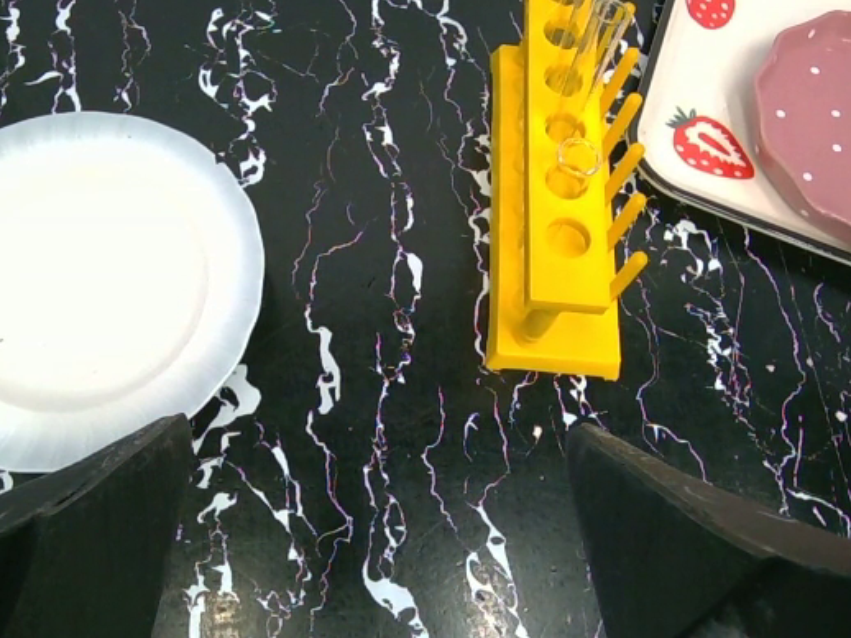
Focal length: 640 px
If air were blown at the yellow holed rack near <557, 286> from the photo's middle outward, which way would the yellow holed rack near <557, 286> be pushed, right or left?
right
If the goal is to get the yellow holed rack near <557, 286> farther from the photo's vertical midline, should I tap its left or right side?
left
